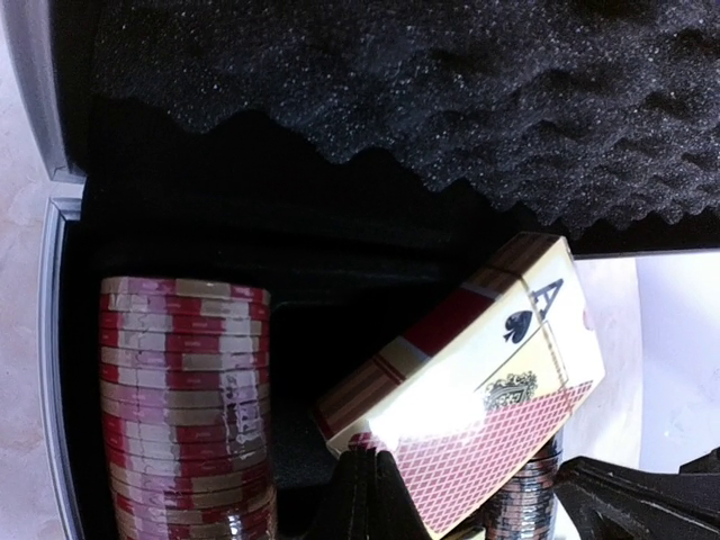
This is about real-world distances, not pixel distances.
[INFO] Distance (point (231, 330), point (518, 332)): 7.7 cm
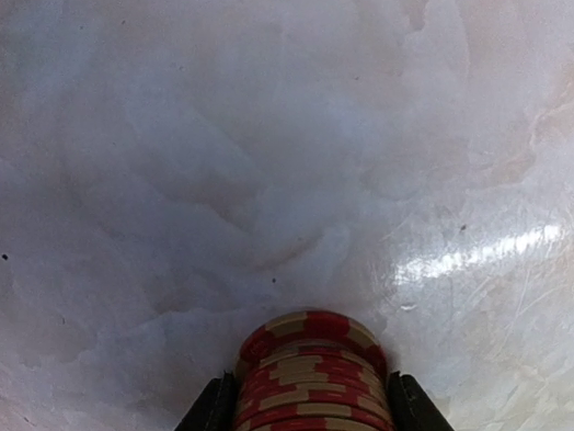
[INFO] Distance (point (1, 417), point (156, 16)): 14.7 cm
